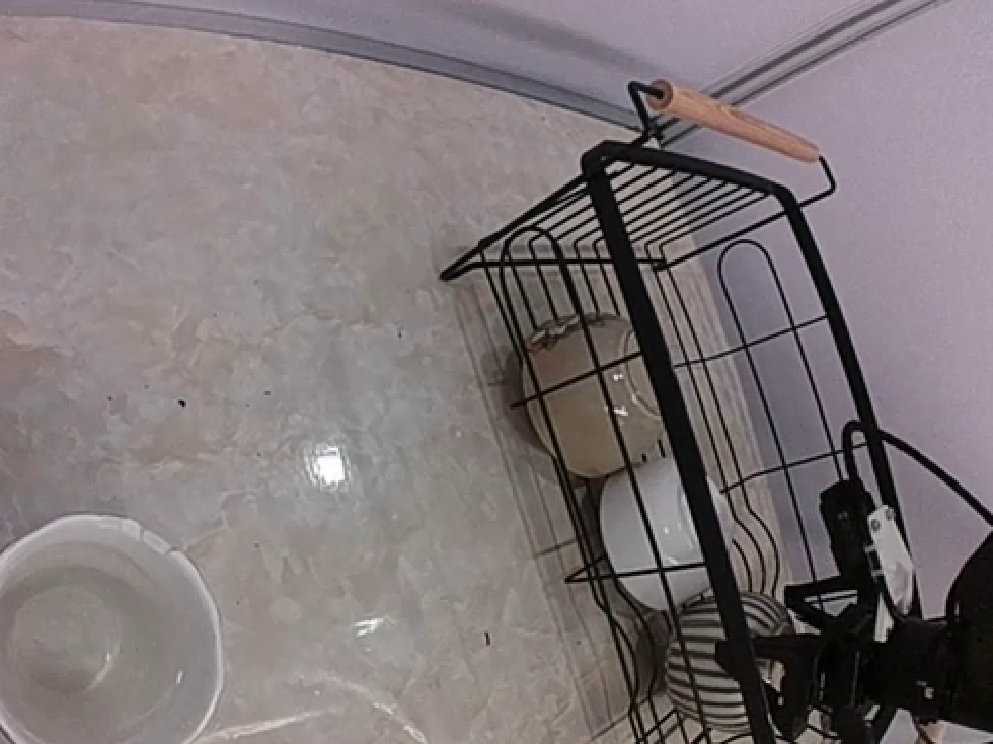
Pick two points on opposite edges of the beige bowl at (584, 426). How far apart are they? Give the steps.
Actual size ≈ 10.3 cm
Edges: (566, 319), (611, 471)
Size in the image = sqrt((611 - 566)^2 + (471 - 319)^2) = 159 px
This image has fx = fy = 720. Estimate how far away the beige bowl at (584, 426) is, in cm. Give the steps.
Depth = focal length * actual size / size in the image = 720 * 10.3 / 159 = 46.6 cm
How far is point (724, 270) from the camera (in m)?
0.746
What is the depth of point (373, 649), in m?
0.376
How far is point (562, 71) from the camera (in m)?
0.619
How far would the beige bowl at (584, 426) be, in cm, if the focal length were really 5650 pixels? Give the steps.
Depth = focal length * actual size / size in the image = 5650 * 10.3 / 159 = 366.0 cm
